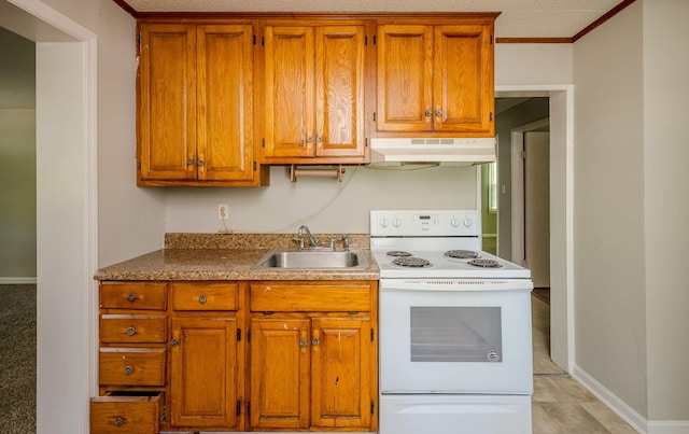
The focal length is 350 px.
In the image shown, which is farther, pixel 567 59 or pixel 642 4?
pixel 567 59

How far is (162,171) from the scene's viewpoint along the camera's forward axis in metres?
1.98

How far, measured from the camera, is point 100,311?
165 cm

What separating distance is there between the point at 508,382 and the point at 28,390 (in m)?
2.75

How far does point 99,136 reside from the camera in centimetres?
168

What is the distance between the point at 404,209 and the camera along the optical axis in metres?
2.34

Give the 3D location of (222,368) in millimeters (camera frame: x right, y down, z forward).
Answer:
(-575, 714, 1635)

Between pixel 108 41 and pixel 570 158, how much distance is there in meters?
2.80

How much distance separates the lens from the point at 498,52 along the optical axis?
7.70ft

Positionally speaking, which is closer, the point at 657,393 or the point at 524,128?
the point at 657,393

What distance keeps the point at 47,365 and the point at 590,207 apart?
3.07 metres

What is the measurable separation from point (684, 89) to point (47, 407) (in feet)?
11.3

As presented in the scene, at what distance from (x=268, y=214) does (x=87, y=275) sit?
103 centimetres

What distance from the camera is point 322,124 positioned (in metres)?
1.97

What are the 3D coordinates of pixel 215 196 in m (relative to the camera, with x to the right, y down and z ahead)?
(-0.86, -0.14, 2.32)

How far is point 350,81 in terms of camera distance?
1964 millimetres

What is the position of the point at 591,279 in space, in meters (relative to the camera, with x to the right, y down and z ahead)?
(1.55, 0.39, 2.18)

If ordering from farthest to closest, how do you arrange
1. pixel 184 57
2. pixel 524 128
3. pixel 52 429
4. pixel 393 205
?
pixel 524 128 → pixel 393 205 → pixel 184 57 → pixel 52 429

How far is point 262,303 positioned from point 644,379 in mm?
1981

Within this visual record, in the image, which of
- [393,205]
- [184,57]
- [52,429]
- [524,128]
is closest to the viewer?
[52,429]

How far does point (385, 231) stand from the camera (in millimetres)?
2277

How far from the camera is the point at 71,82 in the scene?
5.22 feet
